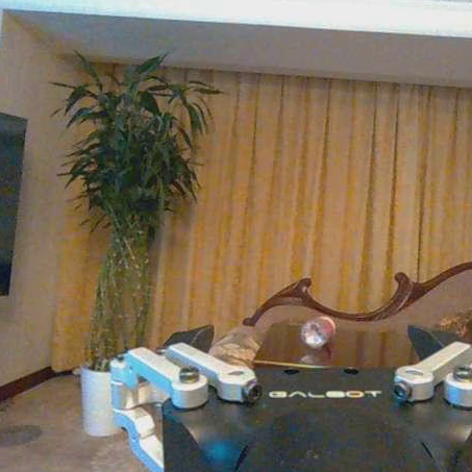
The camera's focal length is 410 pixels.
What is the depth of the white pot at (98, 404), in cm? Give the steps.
True span ≈ 35.4 cm
Edge pixels: (95, 371), (102, 436)
Span in pixels = √((102 − 95)² + (436 − 371)²) = 65 px
Depth = focal length × true span ÷ span in pixels = 410 × 35.4 ÷ 65 = 223.3 cm
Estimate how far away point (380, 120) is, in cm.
297.0
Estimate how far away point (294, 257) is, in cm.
294.3
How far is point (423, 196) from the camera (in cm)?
296.0
